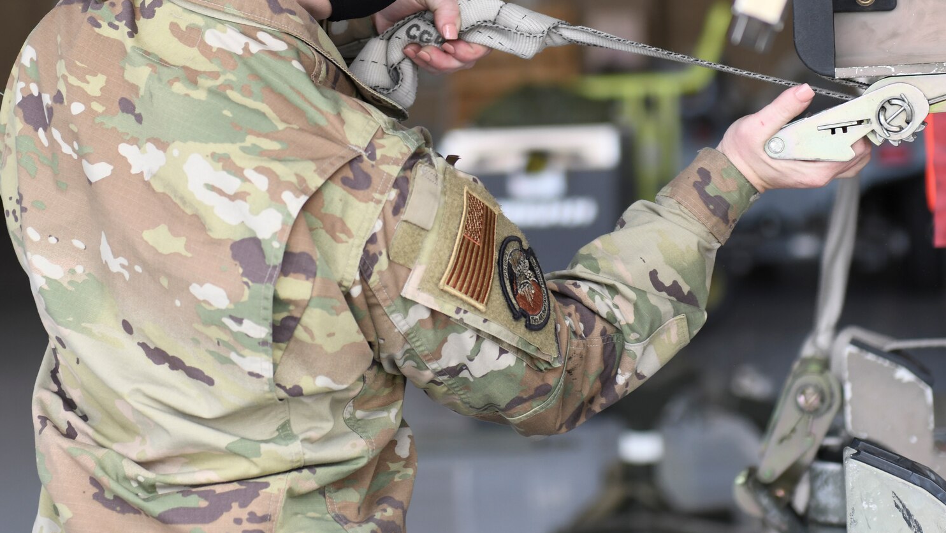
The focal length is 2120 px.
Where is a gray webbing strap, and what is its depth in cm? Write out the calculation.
Position in the image: (505, 38)
Edge pixels: (364, 46), (850, 96)
Apparent size = √((850 − 364)² + (96 − 46)²) = 489 px
Physical size ≈ 36.9 cm
Depth = focal length × physical size / apparent size = 2120 × 36.9 / 489 = 160.0 cm
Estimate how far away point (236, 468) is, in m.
1.37
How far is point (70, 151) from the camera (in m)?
1.40
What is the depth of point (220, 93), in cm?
135.5
